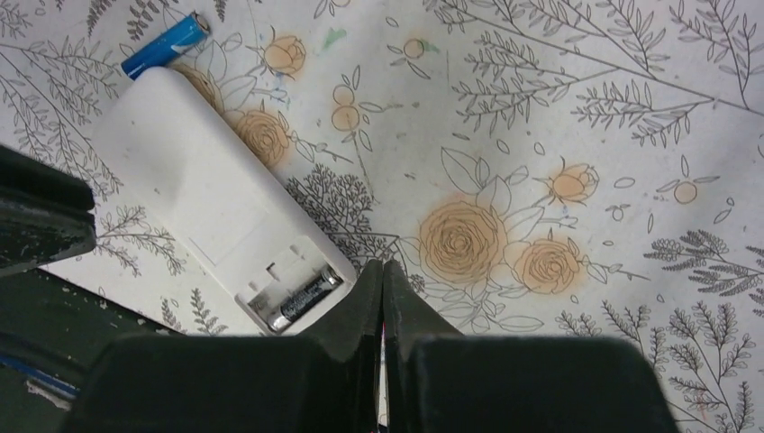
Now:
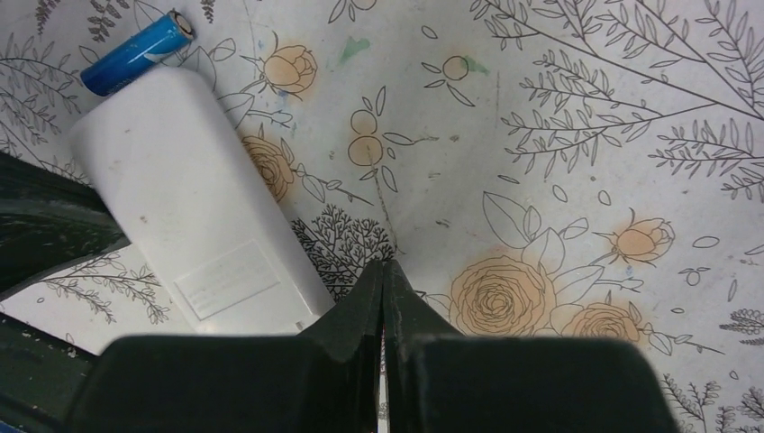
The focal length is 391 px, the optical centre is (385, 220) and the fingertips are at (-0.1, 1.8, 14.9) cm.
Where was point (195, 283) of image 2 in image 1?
[206, 234]
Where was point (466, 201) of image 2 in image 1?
[428, 156]
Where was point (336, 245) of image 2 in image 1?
[324, 198]
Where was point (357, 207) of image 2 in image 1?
[340, 165]
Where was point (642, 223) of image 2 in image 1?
[572, 168]
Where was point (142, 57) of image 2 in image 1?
[170, 49]
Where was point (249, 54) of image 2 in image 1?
[252, 44]
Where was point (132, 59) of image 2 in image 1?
[162, 51]
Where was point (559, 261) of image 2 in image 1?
[507, 203]
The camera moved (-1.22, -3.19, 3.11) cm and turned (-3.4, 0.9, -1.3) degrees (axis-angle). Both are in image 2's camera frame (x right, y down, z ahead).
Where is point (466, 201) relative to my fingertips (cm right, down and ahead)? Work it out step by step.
In image 1: (428, 156)
Lens distortion: small
With the camera's turn undone = (428, 156) rotated by (3.4, -0.9, 1.3) degrees = (424, 133)
Parallax in y = 133 - 201 = -68 px
Pixels from centre = 133 - 220 = -87 px
Depth = (focal length * move down - pixels from centre * move ahead) / parallax = (391 * (-3.19) - (-87) * 3.11) / (-68) = (-1247.29 - (-270.57)) / (-68) = -976.72 / (-68) = 14.4 cm
Right of the camera = (x - centre x) * depth / focal length = (466 - 385) * 14.4 / 391 = 3.0 cm
Down from the camera = (y - centre y) * depth / focal length = (201 - 220) * 14.4 / 391 = -0.7 cm
Offset = (right, down, depth) - fingertips = (3.0, -0.7, 14.4) - (-0.1, 1.8, 14.9) = (3.1, -2.5, -0.5) cm
Between the fingers? no
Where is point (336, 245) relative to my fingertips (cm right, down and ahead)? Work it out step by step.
In image 1: (324, 198)
Lens distortion: small
With the camera's turn undone = (324, 198) rotated by (3.4, -0.9, 1.3) degrees = (318, 173)
Parallax in y = 173 - 245 = -72 px
Pixels from centre = 173 - 220 = -47 px
Depth = (focal length * move down - pixels from centre * move ahead) / parallax = (391 * (-3.19) - (-47) * 3.11) / (-72) = (-1247.29 - (-146.17)) / (-72) = -1101.12 / (-72) = 15.3 cm
Right of the camera = (x - centre x) * depth / focal length = (336 - 385) * 15.3 / 391 = -1.9 cm
Down from the camera = (y - centre y) * depth / focal length = (245 - 220) * 15.3 / 391 = 1.0 cm
Offset = (right, down, depth) - fingertips = (-1.9, 1.0, 15.3) - (-0.1, 1.8, 14.9) = (-1.8, -0.8, 0.4) cm
Between the fingers? maybe
